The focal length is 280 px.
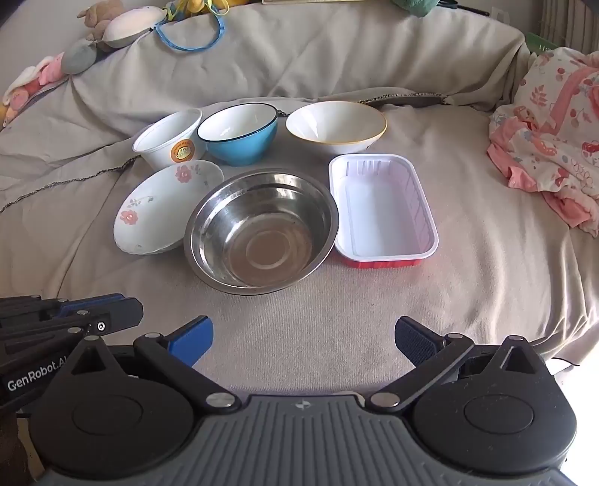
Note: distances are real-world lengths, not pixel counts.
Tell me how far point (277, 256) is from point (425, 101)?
0.52 meters

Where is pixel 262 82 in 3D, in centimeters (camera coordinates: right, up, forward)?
(-9.8, 39.7, 55.6)

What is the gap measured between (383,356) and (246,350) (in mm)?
140

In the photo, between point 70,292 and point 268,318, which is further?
point 70,292

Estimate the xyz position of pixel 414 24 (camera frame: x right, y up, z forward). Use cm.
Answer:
(25.0, 52.3, 44.0)

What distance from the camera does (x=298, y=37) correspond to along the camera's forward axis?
1.572ft

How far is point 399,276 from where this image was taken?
0.30 m

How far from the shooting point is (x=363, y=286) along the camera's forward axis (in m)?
0.30

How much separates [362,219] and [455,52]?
0.55 metres

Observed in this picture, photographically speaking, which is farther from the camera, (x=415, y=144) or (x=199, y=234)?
(x=415, y=144)

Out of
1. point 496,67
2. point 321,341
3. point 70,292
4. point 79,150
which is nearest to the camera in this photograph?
point 321,341

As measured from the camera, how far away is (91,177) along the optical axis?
0.55 meters

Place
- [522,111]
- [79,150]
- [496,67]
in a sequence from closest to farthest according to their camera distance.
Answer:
[522,111] → [496,67] → [79,150]

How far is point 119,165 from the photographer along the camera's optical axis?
54.9 centimetres

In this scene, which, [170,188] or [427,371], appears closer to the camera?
[427,371]

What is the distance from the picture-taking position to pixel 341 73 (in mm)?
548

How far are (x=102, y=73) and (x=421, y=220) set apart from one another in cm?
79.3

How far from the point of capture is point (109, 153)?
0.59 metres

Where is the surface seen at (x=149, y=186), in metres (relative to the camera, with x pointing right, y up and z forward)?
(-0.258, 0.112, 0.406)

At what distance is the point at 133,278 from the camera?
333mm

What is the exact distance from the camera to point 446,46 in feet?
1.53

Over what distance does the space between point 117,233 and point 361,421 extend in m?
0.41

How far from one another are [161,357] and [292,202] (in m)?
0.28
